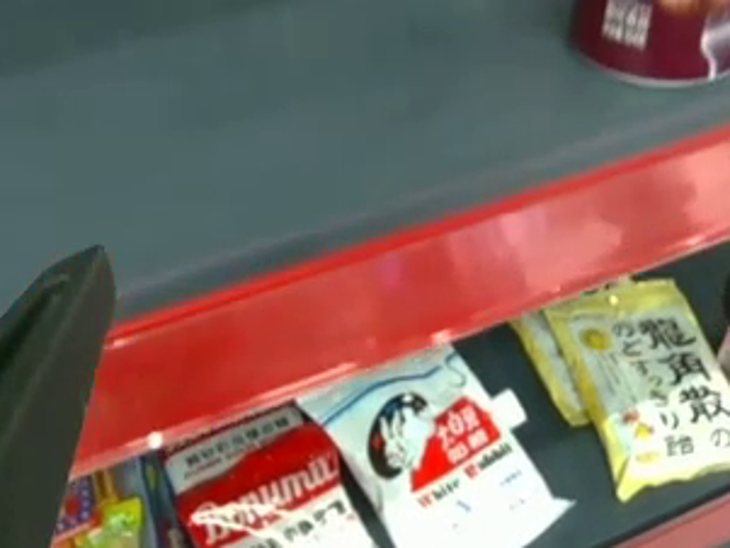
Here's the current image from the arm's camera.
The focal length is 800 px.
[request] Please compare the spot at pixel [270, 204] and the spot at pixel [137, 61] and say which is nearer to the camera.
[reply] the spot at pixel [270, 204]
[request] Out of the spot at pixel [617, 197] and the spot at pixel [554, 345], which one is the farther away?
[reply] the spot at pixel [554, 345]
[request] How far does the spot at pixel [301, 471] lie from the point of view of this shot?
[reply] about 584 millimeters
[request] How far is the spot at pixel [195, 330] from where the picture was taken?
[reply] about 229 millimeters
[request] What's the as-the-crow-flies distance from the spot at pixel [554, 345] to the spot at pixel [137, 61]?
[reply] about 472 millimeters
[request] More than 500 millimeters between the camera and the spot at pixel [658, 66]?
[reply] no
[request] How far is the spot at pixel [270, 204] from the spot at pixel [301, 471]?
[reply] about 373 millimeters
